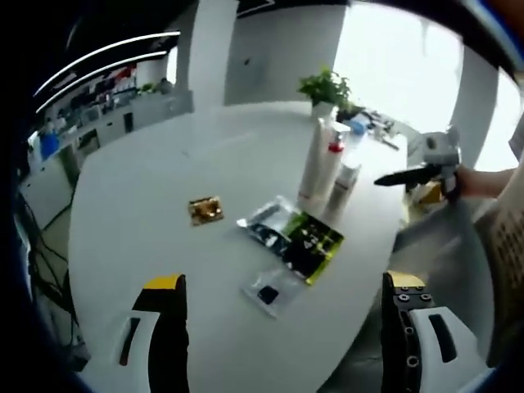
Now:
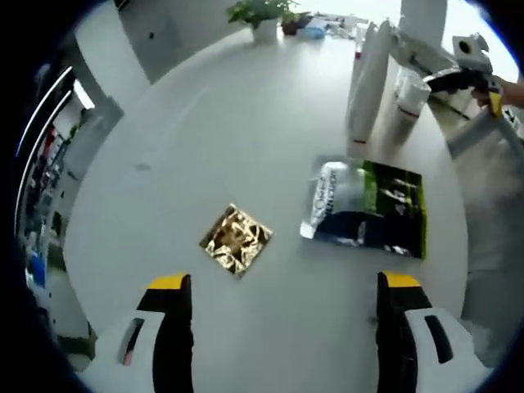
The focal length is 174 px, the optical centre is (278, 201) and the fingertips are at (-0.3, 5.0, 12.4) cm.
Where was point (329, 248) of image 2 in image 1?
[248, 238]
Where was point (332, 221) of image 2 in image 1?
[258, 227]
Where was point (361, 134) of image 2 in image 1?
[305, 191]
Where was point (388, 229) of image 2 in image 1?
[290, 250]
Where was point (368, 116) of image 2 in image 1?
[310, 181]
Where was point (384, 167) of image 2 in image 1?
[312, 218]
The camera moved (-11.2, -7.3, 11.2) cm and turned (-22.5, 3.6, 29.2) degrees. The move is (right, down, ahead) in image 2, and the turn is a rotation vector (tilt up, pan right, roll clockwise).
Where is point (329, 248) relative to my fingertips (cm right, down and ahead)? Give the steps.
Same point in image 1: (248, 238)
Lens distortion: small
Without the rotation = (248, 238) rotated by (22.5, -3.6, -29.2) degrees = (242, 184)
Shift in x = 242 − 329 = -87 px
Pixels from centre = 242 − 278 = -36 px
Depth = (focal length × move right − pixels from centre × move ahead) ÷ shift = (174 × (-11.2) − (-36) × 11.2) ÷ (-87) = (-1948.8 − (-403.2)) ÷ (-87) = -1545.6 ÷ (-87) = 17.8 cm
Right of the camera ≈ 5.6 cm
Down from the camera ≈ 5.1 cm
Offset = (right, down, depth) − fingertips = (5.6, 5.1, 17.8) − (-0.3, 5.0, 12.4) = (5.9, 0.1, 5.4) cm
If I closed now, would that point be between the fingertips? no
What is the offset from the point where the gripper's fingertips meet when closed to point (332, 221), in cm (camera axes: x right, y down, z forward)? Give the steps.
Same point in image 1: (258, 227)
Lens distortion: small
Without the rotation = (258, 227) rotated by (22.5, -3.6, -29.2) degrees = (245, 170)
Shift in x = 245 − 332 = -87 px
Pixels from centre = 245 − 278 = -33 px
Depth = (focal length × move right − pixels from centre × move ahead) ÷ shift = (174 × (-11.2) − (-33) × 11.2) ÷ (-87) = (-1948.8 − (-369.6)) ÷ (-87) = -1579.2 ÷ (-87) = 18.2 cm
Right of the camera ≈ 5.9 cm
Down from the camera ≈ 2.2 cm
Offset = (right, down, depth) − fingertips = (5.9, 2.2, 18.2) − (-0.3, 5.0, 12.4) = (6.2, -2.8, 5.8) cm
If I closed now, would that point be between the fingertips? no
